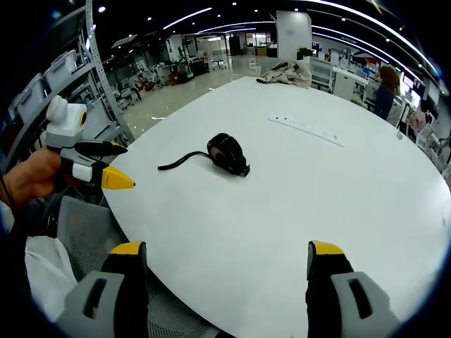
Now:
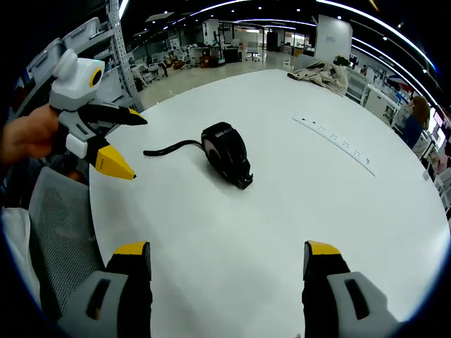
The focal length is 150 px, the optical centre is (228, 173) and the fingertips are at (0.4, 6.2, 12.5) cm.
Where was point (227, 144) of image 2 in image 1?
[229, 147]
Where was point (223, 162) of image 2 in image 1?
[227, 161]
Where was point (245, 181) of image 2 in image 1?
[245, 170]
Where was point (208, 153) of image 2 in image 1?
[215, 156]
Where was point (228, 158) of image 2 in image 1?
[232, 157]
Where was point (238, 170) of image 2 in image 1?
[238, 164]
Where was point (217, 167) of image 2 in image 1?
[223, 165]
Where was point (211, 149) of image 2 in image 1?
[218, 153]
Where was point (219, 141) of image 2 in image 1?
[223, 146]
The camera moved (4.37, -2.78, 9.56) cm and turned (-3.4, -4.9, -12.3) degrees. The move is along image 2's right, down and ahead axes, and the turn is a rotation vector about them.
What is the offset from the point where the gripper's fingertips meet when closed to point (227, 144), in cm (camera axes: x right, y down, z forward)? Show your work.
Match in image 1: (229, 147)
Lens distortion: small
Without the rotation = (229, 147) rotated by (3.4, 4.9, 12.3) degrees = (248, 140)
Disparity in x = 248 - 227 = 21 px
Pixels from centre = 248 - 228 = 20 px
Depth = (focal length * move right - pixels from centre * move ahead) / disparity = (150 * 4.37 - 20 * 9.56) / 21 = (655.5 - 191.2) / 21 = 464.3 / 21 = 22.1 cm
Right of the camera = (x - centre x) * depth / focal length = (227 - 228) * 22.1 / 150 = -0.1 cm
Down from the camera = (y - centre y) * depth / focal length = (144 - 173) * 22.1 / 150 = -4.3 cm
Offset = (right, down, depth) - fingertips = (-0.1, -4.3, 22.1) - (0.4, 6.2, 12.5) = (-0.5, -10.5, 9.6) cm
Would the fingertips close on that exact spot? no
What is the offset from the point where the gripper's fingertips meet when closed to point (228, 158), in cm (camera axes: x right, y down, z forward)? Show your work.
Match in image 1: (232, 157)
Lens distortion: small
Without the rotation = (232, 157) rotated by (3.4, 4.9, 12.3) degrees = (249, 150)
Disparity in x = 249 - 228 = 21 px
Pixels from centre = 249 - 228 = 21 px
Depth = (focal length * move right - pixels from centre * move ahead) / disparity = (150 * 4.37 - 21 * 9.56) / 21 = (655.5 - 200.76) / 21 = 454.74 / 21 = 21.7 cm
Right of the camera = (x - centre x) * depth / focal length = (228 - 228) * 21.7 / 150 = 0.0 cm
Down from the camera = (y - centre y) * depth / focal length = (158 - 173) * 21.7 / 150 = -2.2 cm
Offset = (right, down, depth) - fingertips = (0.0, -2.2, 21.7) - (0.4, 6.2, 12.5) = (-0.4, -8.4, 9.2) cm
Would the fingertips close on that exact spot? no
